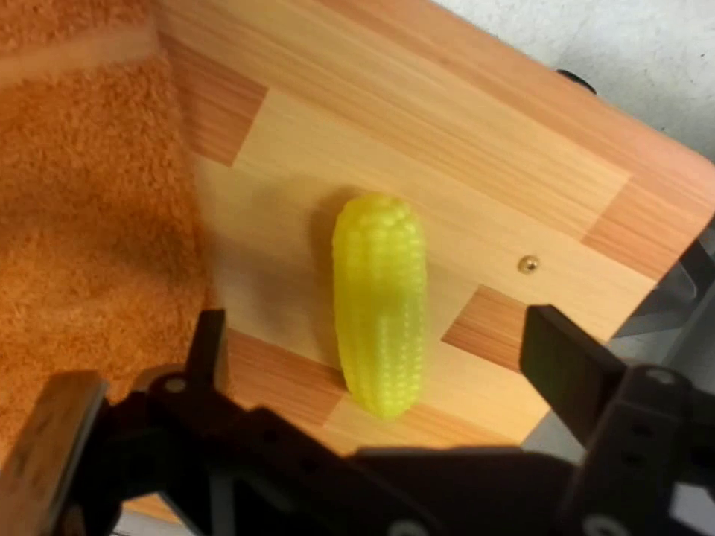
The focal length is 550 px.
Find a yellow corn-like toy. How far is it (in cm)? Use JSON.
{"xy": [378, 305], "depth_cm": 19.9}
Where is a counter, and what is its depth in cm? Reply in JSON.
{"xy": [465, 178], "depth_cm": 20.8}
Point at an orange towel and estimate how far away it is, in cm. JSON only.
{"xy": [4, 223], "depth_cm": 18.1}
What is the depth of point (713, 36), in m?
0.785
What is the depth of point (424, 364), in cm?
24.4
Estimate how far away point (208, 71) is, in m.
0.185
